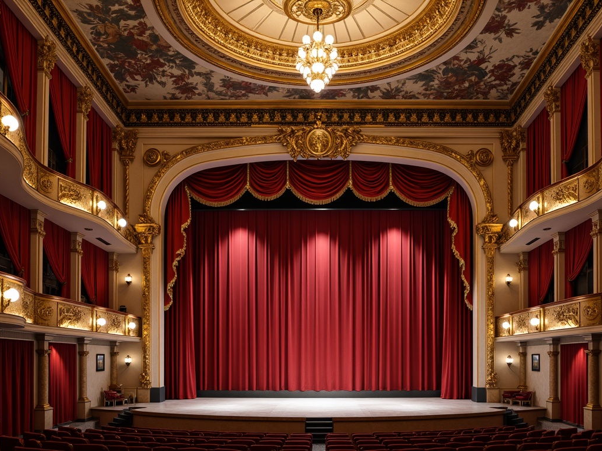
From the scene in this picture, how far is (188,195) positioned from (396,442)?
41.6 ft

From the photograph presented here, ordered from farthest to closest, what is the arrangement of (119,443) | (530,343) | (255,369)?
(255,369), (530,343), (119,443)

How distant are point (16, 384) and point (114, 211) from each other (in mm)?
5340

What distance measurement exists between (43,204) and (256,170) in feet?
26.9

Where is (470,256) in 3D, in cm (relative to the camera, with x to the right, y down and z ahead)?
(510, 95, 2123)

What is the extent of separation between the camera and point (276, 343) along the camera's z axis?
75.3 feet

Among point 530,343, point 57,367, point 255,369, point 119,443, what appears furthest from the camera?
point 255,369

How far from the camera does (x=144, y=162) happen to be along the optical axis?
2085 cm

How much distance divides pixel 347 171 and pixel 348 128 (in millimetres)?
1627

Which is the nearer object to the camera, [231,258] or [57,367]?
[57,367]

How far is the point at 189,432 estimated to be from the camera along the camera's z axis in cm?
1355

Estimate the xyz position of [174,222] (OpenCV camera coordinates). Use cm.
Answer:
(-380, -10, 2141)

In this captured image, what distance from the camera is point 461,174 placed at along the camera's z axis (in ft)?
67.9

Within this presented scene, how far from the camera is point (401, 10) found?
53.2 feet

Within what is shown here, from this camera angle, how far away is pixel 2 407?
13.5 m

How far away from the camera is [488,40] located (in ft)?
54.0

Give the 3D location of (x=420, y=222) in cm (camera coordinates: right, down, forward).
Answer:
(392, -9, 2318)

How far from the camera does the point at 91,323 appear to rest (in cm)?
1649

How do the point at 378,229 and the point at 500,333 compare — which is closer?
the point at 500,333

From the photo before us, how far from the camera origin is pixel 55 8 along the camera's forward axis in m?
14.8

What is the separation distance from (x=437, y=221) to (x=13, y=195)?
13673 millimetres

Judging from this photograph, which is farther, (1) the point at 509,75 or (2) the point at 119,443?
(1) the point at 509,75

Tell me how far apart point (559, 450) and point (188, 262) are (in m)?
15.6
